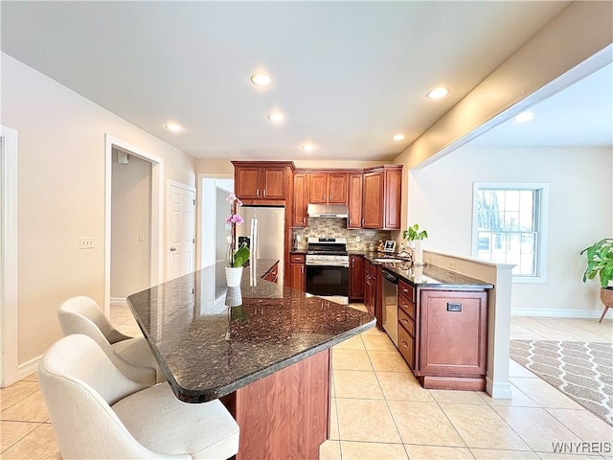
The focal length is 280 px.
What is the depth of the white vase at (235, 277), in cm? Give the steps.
Opposite edges: (234, 267), (234, 287)
Actual span ≈ 13.7 cm
Span in the image = 287 − 267 = 20 px
Distance = focal length × actual span ÷ span in the image = 280 × 13.7 ÷ 20 = 191.8 cm
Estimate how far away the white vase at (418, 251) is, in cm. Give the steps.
Opposite edges: (417, 240), (417, 264)
Actual span ≈ 29.9 cm
Span in the image = 264 − 240 = 24 px
Distance = focal length × actual span ÷ span in the image = 280 × 29.9 ÷ 24 = 348.8 cm
